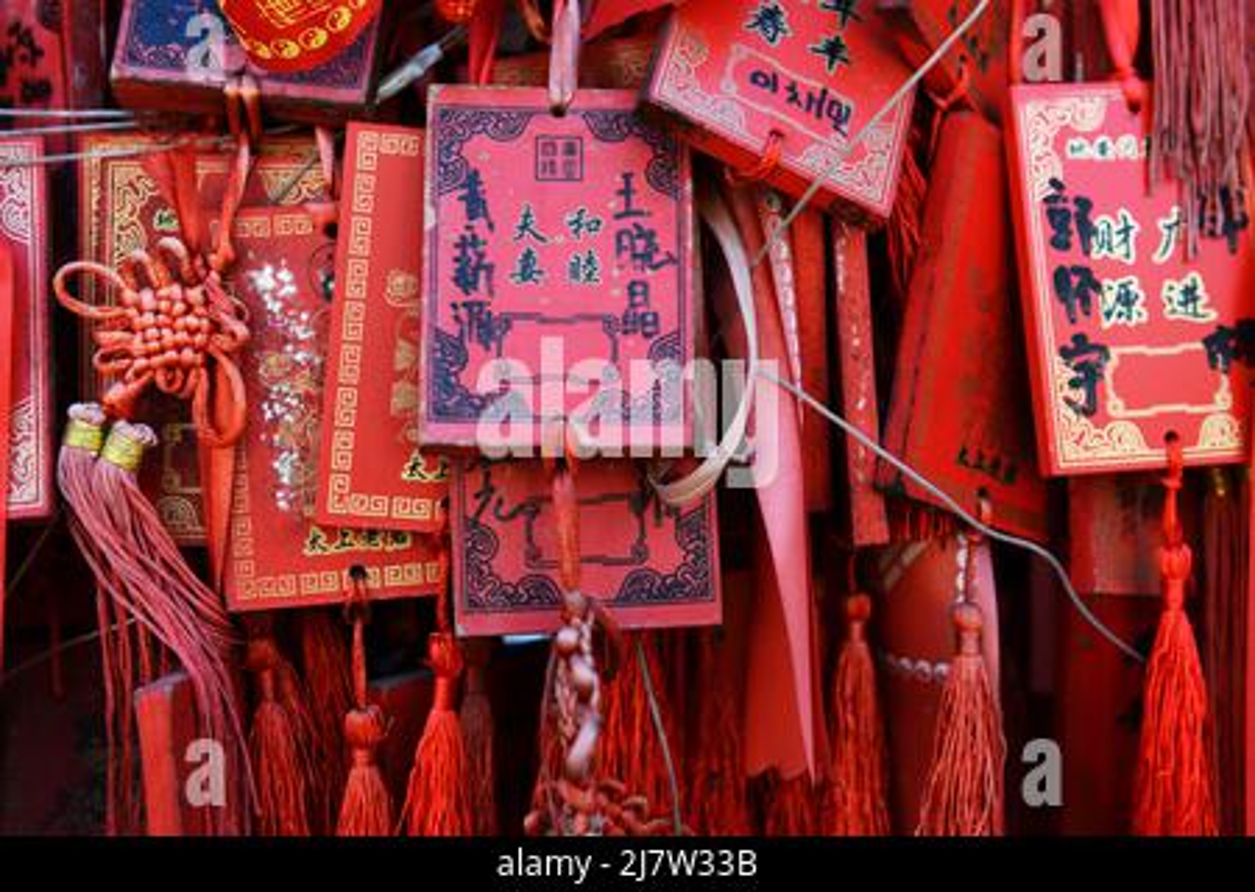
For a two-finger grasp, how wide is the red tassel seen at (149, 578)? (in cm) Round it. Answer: 2 cm
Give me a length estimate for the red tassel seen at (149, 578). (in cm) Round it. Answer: 12 cm
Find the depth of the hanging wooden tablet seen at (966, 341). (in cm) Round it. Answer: 61 cm
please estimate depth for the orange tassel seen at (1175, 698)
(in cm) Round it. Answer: 61 cm
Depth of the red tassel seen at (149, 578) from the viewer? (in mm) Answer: 588 mm
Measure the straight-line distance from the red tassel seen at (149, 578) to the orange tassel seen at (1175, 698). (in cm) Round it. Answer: 28 cm
